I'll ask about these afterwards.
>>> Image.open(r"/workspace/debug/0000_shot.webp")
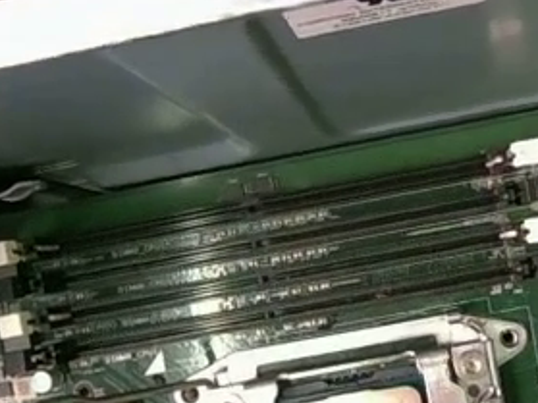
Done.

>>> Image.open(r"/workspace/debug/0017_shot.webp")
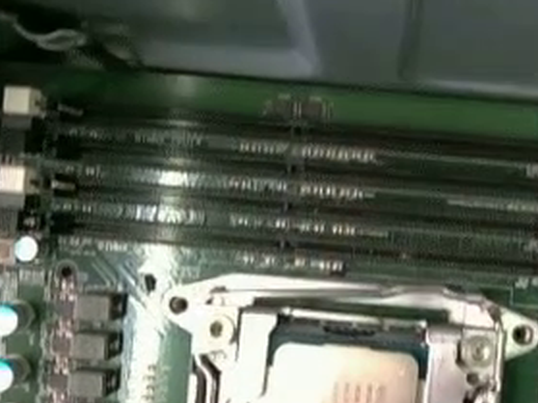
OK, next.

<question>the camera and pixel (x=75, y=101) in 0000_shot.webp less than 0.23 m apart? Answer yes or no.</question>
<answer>yes</answer>
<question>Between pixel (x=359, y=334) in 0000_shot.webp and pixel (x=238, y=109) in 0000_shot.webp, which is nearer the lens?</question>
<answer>pixel (x=238, y=109) in 0000_shot.webp</answer>
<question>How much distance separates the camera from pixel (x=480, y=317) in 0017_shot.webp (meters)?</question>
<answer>0.199</answer>
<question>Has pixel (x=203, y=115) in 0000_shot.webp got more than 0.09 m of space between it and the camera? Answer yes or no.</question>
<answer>yes</answer>
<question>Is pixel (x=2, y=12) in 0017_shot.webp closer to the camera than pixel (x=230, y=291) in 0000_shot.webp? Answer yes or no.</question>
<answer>yes</answer>
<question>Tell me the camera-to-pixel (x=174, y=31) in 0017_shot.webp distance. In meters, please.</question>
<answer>0.196</answer>
